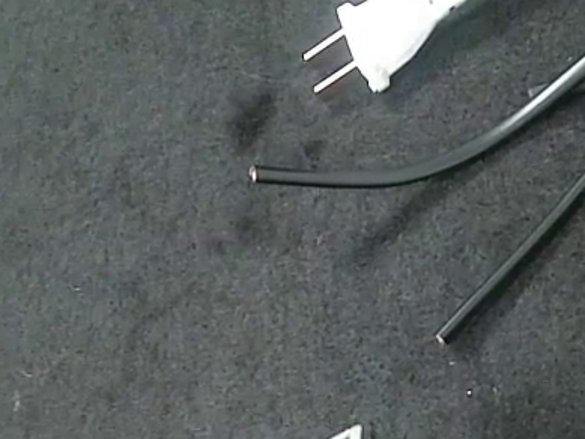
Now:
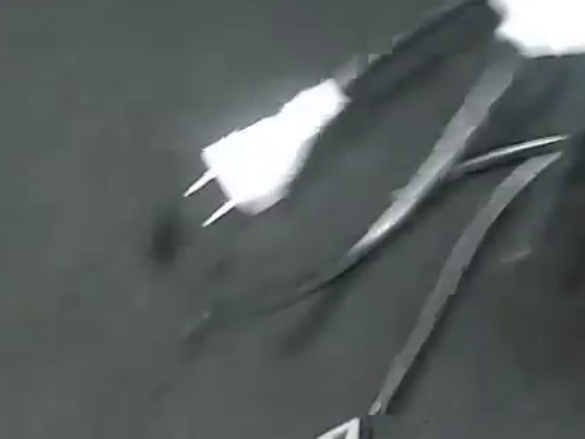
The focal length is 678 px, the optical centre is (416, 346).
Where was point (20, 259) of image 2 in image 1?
[112, 123]
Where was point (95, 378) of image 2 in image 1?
[149, 251]
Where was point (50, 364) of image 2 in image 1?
[109, 231]
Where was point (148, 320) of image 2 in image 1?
[219, 200]
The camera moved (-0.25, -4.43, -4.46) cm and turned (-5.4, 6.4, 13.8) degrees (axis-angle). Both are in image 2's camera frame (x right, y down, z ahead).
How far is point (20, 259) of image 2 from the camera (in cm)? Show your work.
Same point in image 1: (112, 123)
Lens distortion: small
Corrected for the turn = (112, 123) rotated by (5.4, -6.4, -13.8) degrees = (-54, 131)
Shift in y = 131 - 259 = -128 px
Pixels from centre = 131 - 346 = -215 px
Depth = (focal length × move down - pixels from centre × move ahead) / shift = (678 × (-4.43) - (-215) × (-4.46)) / (-128) = (-3003.54 - 958.9) / (-128) = -3962.44 / (-128) = 31.0 cm
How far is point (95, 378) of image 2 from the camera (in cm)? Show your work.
Same point in image 1: (149, 251)
Lens distortion: small
Corrected for the turn = (149, 251) rotated by (5.4, -6.4, -13.8) degrees = (29, 259)
Shift in y = 259 - 378 = -119 px
Pixels from centre = 259 - 346 = -87 px
Depth = (focal length × move down - pixels from centre × move ahead) / shift = (678 × (-4.43) - (-87) × (-4.46)) / (-119) = (-3003.54 - 388.02) / (-119) = -3391.56 / (-119) = 28.5 cm
